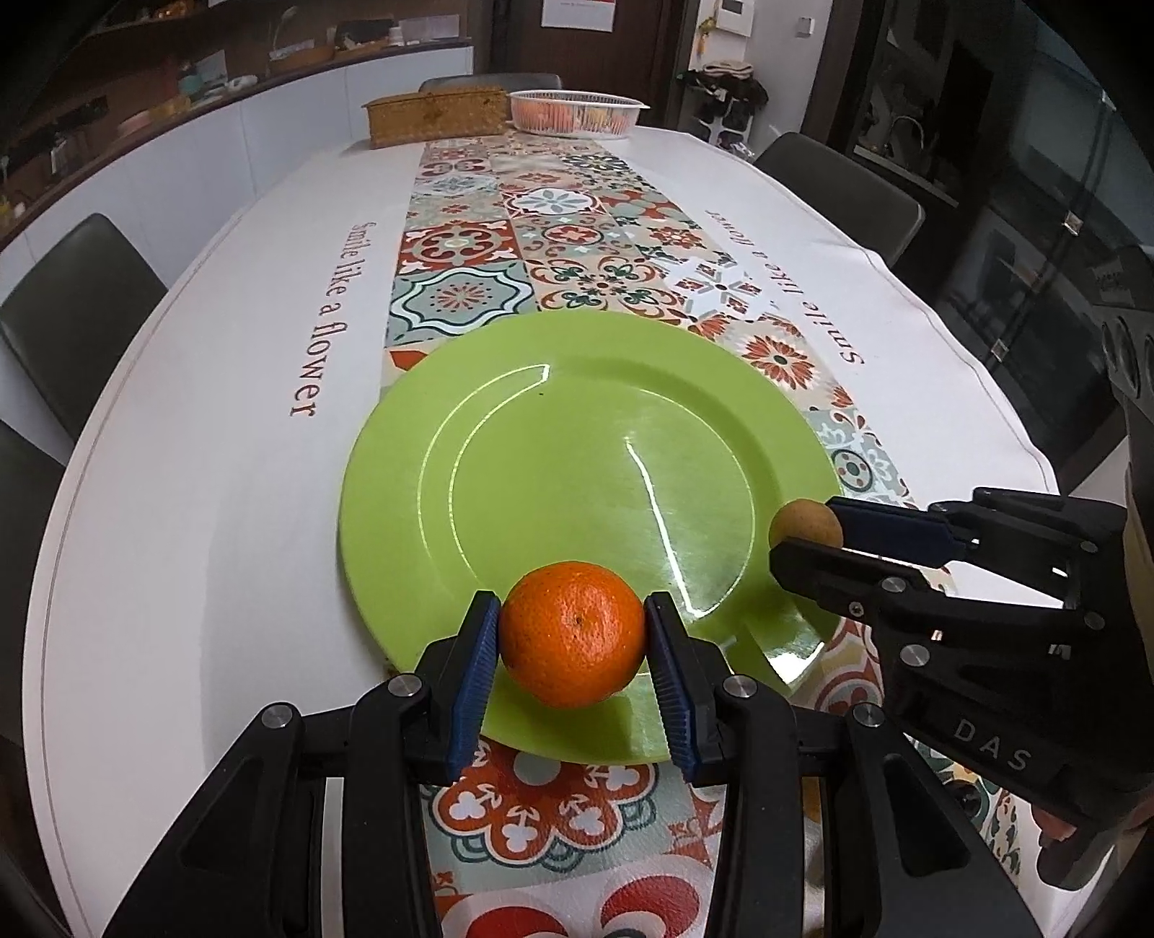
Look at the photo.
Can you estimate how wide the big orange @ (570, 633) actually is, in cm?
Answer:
I'd say 3.6 cm.
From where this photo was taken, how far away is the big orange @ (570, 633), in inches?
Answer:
3.9 in.
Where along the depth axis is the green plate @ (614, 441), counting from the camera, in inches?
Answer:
Looks like 8.1 in.
